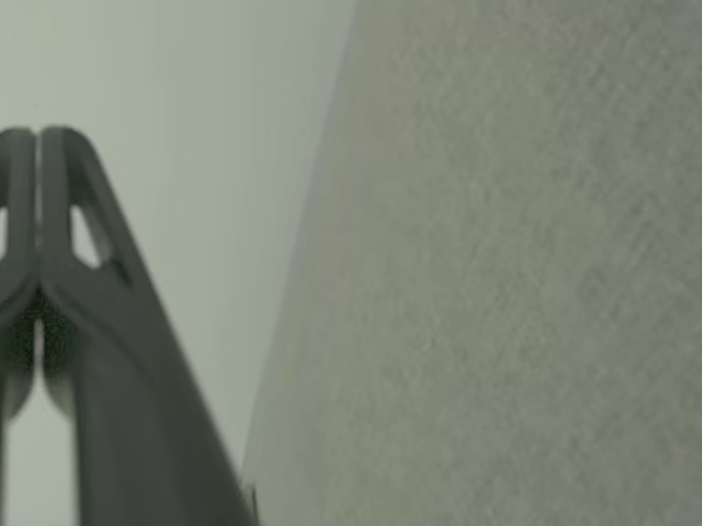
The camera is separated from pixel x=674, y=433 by 22.3 cm.
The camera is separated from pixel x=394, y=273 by 36.6 cm.
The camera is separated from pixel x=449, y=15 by 30.6 cm.
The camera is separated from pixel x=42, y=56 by 61.2 cm.
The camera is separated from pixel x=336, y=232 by 43.6 cm.
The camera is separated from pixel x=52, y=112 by 64.5 cm.
